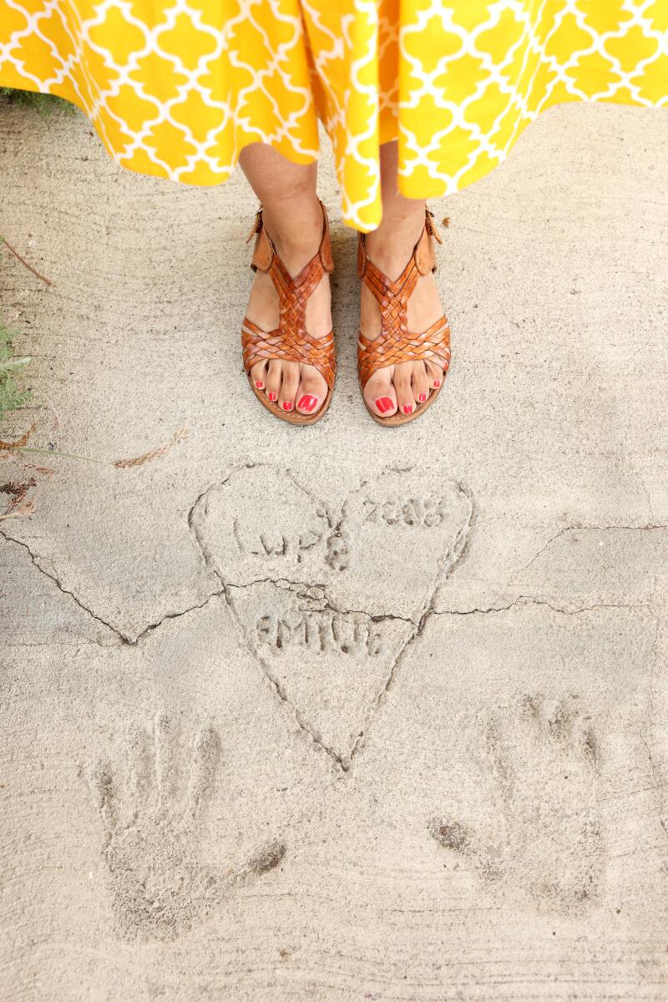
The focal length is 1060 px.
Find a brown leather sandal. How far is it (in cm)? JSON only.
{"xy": [290, 321], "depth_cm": 94.8}
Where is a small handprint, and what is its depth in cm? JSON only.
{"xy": [165, 832], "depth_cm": 84.4}
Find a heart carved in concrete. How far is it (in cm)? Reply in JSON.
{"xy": [331, 582], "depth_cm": 91.2}
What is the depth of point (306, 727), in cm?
87.0
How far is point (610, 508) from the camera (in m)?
0.937
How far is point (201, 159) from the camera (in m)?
0.720
